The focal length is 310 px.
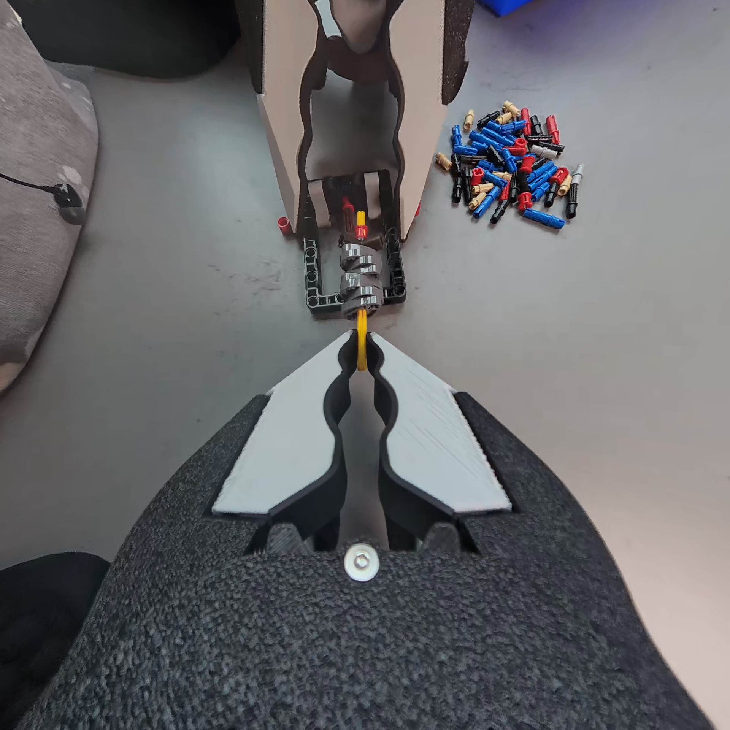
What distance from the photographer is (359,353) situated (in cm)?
14.1

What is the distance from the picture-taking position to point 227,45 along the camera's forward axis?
0.241 meters

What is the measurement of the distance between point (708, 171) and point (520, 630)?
0.291 meters

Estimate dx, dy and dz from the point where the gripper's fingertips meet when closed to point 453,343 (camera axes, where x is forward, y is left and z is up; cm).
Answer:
(1.7, -4.9, -0.2)

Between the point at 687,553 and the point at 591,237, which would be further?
the point at 591,237

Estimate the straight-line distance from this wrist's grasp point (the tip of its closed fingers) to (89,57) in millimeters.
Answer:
322

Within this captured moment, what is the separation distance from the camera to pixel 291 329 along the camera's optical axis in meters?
0.176

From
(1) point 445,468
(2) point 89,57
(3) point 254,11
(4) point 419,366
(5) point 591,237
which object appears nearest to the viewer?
(1) point 445,468

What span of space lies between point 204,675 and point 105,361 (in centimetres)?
19.0

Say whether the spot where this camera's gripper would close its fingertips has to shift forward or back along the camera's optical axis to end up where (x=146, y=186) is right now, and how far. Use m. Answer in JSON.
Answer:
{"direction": "forward", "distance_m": 0.056}

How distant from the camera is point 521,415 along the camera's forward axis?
0.514ft

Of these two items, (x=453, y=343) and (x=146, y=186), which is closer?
(x=453, y=343)

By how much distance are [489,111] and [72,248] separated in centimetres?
29.3

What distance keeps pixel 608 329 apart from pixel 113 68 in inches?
15.73

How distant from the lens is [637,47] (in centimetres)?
22.5

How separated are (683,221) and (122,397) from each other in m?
0.340

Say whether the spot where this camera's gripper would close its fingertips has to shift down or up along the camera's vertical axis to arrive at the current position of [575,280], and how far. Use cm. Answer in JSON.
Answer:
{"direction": "up", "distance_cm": 3.4}

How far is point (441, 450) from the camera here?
0.253ft

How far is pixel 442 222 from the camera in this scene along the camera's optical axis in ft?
0.628

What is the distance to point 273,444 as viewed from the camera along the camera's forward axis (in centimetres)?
7.8

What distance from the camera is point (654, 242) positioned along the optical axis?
0.592 ft

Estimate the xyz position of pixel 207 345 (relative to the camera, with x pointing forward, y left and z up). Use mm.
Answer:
(175, 90, 11)

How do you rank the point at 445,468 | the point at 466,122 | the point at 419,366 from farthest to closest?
the point at 466,122, the point at 419,366, the point at 445,468

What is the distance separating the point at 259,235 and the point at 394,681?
0.210m

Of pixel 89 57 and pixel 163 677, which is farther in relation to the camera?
pixel 89 57

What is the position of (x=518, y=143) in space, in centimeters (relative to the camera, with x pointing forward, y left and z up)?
(19.5, -9.8, 14.2)

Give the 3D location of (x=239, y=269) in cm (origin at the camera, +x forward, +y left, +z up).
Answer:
(18.8, 7.7, 5.8)
